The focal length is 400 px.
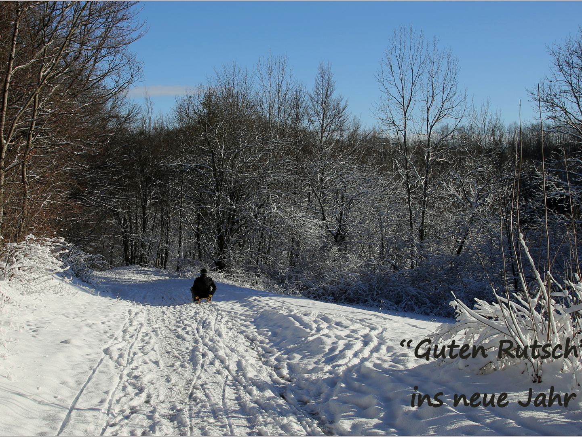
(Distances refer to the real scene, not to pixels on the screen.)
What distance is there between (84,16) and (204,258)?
37.9 ft

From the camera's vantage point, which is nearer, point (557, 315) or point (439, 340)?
point (557, 315)

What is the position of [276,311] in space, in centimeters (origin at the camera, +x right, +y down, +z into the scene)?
(-34, 223, 948)

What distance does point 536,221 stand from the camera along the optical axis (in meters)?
18.0

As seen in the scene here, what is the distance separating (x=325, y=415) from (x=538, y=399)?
209cm

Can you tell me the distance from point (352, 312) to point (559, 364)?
216 inches

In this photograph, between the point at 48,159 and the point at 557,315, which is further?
the point at 48,159

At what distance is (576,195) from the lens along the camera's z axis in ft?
53.4

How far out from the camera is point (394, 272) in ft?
62.2

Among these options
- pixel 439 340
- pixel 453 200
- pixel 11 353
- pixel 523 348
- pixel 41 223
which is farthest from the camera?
pixel 453 200

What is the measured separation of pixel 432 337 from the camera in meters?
5.35

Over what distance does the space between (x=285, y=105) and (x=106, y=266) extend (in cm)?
2140

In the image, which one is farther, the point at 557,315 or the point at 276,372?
the point at 276,372

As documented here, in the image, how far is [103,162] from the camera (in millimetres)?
23976

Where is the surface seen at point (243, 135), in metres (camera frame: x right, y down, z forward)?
(-2.35, -4.15, 19.74)

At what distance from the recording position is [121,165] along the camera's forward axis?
1037 inches

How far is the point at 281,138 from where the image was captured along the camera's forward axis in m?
22.9

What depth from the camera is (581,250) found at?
15.5m

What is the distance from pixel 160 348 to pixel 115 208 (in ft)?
74.5

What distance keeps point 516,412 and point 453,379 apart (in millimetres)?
849

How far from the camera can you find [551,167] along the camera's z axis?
19120 mm

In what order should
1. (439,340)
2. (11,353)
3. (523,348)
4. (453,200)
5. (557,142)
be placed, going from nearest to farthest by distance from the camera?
(523,348) → (11,353) → (439,340) → (453,200) → (557,142)

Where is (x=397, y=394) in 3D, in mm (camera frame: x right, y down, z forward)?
(1189, 1973, 4432)
